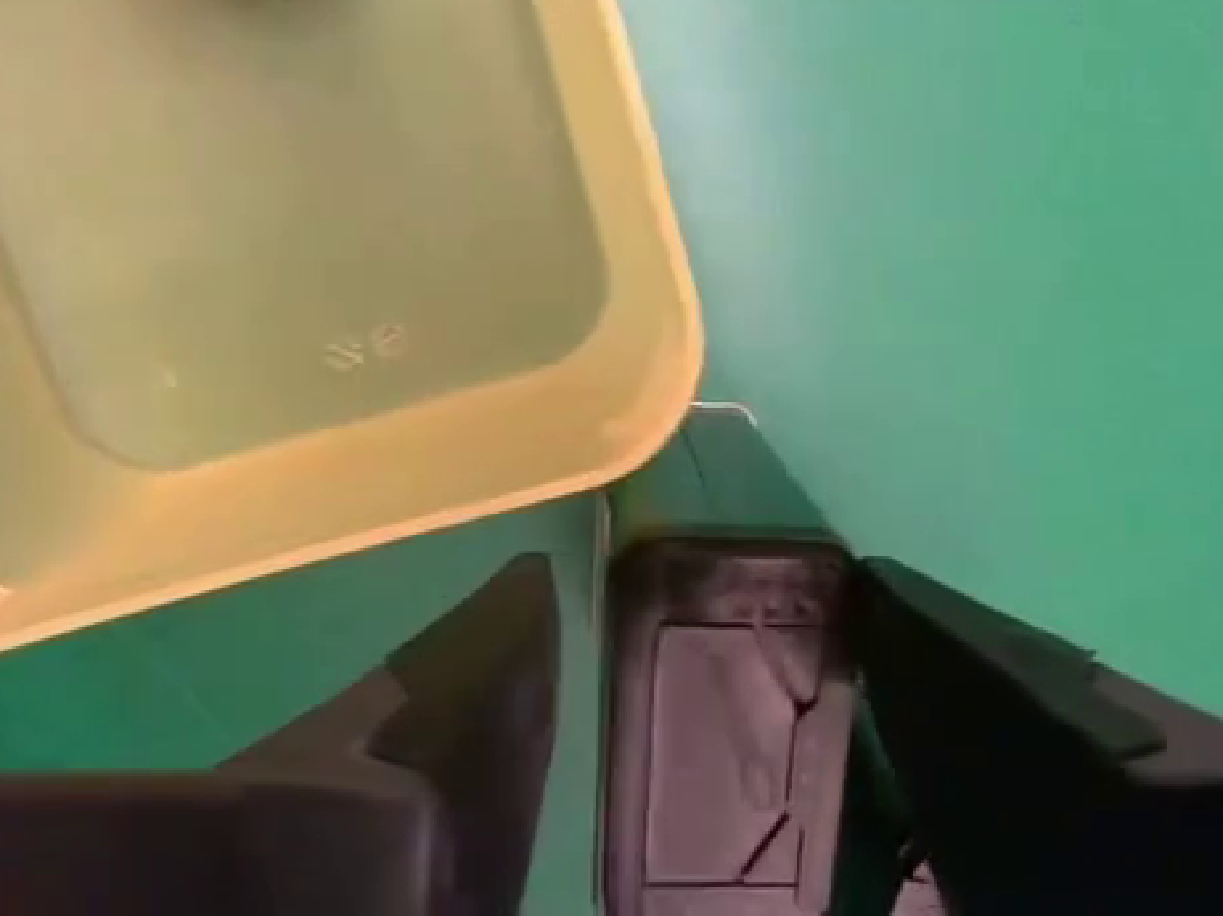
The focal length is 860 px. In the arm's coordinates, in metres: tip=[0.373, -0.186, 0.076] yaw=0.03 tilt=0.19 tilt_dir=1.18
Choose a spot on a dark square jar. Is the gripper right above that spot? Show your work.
Dark square jar: pixel (726, 713)
Where the gripper would land: (712, 589)
Offset right in the picture: about 0.001 m
Offset up in the picture: about -0.012 m
Picture right, in the arm's axes = (cos(yaw), sin(yaw)) = (cos(0.03), sin(0.03)) = (1.000, 0.030)
Picture up, in the arm's axes = (-sin(yaw), cos(yaw)) = (-0.030, 1.000)
Move = offset right * picture right + offset up * picture up = 0.001 * (1.000, 0.030) + (-0.012) * (-0.030, 1.000) = (0.001, -0.012) m
Goal = tip + move = (0.373, -0.186) + (0.001, -0.012) = (0.374, -0.198) m
Distance to move = sqrt(0.001^2 + (-0.012)^2) = 0.012 m
Lined up (within 0.02 m)? 0.012 < 0.02, so yes
